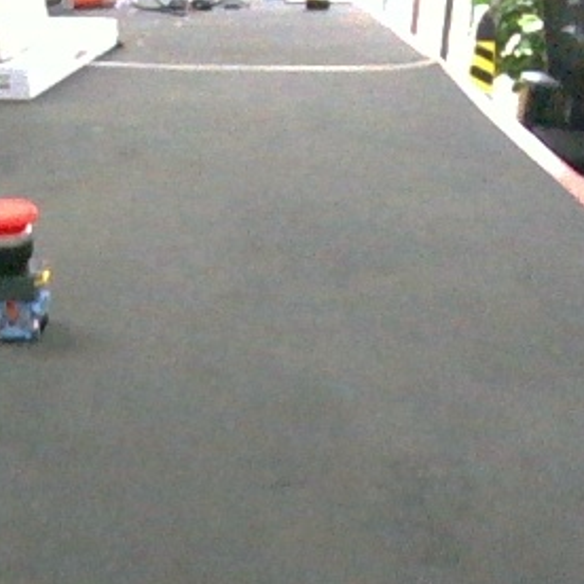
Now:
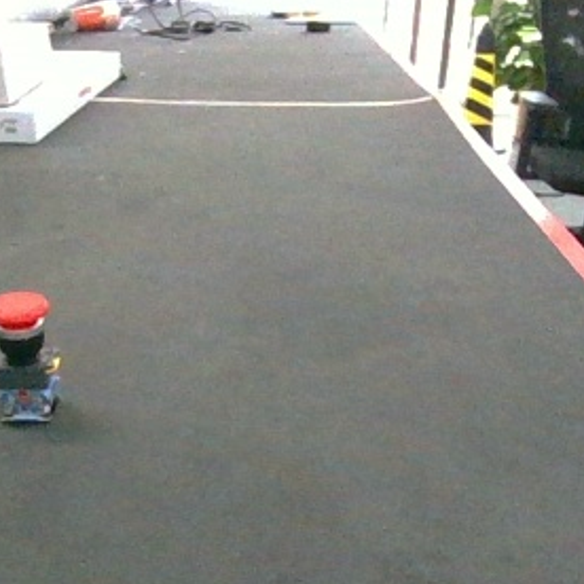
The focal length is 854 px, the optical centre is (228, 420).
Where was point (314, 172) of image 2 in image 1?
[315, 124]
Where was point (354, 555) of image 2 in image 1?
[362, 458]
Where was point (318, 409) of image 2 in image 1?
[322, 328]
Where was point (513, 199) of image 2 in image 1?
[519, 149]
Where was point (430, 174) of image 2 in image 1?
[434, 126]
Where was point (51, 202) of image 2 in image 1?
[45, 149]
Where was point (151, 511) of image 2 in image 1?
[145, 418]
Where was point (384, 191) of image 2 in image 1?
[386, 140]
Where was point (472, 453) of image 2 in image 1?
[485, 368]
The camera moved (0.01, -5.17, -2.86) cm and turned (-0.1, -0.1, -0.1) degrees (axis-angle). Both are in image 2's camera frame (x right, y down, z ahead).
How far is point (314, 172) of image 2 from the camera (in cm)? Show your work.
Match in image 1: (315, 124)
Lens distortion: small
Without the rotation = (315, 124) rotated by (0.1, 0.1, 0.1) degrees = (317, 122)
Shift in y = 122 − 172 = -50 px
Pixels from centre = 122 − 420 = -298 px
Depth = (focal length × move down − pixels from centre × move ahead) / shift = (854 × (-5.17) − (-298) × (-2.86)) / (-50) = (-4415.18 − 852.28) / (-50) = -5267.46 / (-50) = 105.3 cm
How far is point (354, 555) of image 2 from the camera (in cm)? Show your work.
Match in image 1: (362, 458)
Lens distortion: small
Without the rotation = (362, 458) rotated by (0.1, 0.1, 0.1) degrees = (363, 457)
Shift in y = 457 − 555 = -98 px
Pixels from centre = 457 − 420 = 37 px
Depth = (focal length × move down − pixels from centre × move ahead) / shift = (854 × (-5.17) − 37 × (-2.86)) / (-98) = (-4415.18 − (-105.82)) / (-98) = -4309.36 / (-98) = 44.0 cm
